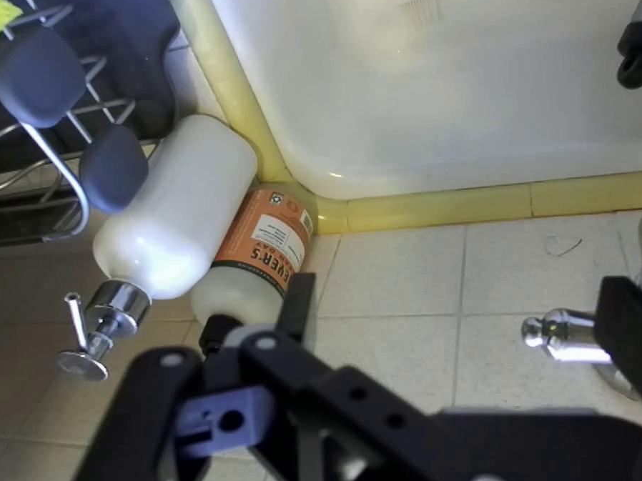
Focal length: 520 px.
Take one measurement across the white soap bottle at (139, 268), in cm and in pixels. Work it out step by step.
True size ≈ 19.8 cm
Endpoints: (68, 370), (236, 133)
Size in the image = √((236 − 68)² + (370 − 133)²) = 291 px
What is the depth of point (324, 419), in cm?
8.9
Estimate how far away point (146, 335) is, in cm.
43.5
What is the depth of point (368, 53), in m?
0.506
